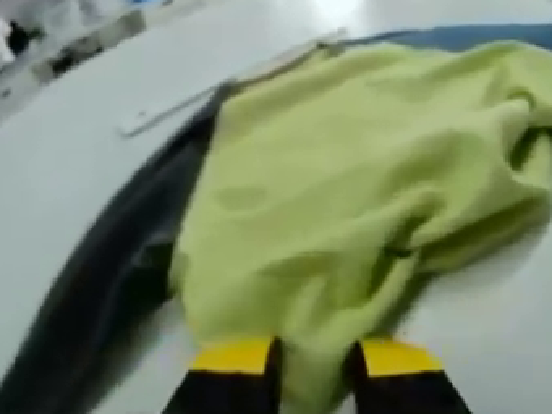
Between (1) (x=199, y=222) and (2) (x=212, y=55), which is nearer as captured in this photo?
(1) (x=199, y=222)

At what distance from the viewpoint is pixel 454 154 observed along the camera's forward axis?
5.00 inches

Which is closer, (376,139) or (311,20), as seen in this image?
(376,139)

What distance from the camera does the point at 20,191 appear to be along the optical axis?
30.4cm

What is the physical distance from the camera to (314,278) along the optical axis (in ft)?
0.409

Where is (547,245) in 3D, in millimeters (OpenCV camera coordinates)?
(126, 19, 123)

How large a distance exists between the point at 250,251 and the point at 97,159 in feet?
0.714

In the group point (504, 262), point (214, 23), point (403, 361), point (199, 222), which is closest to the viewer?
point (403, 361)

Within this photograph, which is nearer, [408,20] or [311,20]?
[408,20]

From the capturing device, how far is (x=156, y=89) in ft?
1.245

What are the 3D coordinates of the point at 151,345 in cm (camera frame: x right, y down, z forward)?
(-6.0, 6.5, 14.6)

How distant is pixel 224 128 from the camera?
0.244 metres

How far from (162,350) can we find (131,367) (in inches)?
0.74

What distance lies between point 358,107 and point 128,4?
2238 millimetres

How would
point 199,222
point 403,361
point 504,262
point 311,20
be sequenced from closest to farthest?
point 403,361 < point 504,262 < point 199,222 < point 311,20

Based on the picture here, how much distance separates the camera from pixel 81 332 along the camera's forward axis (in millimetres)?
144

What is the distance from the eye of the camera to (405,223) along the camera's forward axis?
125 millimetres

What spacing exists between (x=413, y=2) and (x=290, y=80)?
0.353m

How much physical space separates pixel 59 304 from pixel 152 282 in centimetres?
5.9

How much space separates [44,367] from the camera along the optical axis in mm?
132

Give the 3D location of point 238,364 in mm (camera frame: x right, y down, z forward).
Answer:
(-12, 47, 95)

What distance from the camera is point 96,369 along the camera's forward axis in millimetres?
138

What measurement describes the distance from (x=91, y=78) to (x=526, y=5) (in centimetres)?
78.7
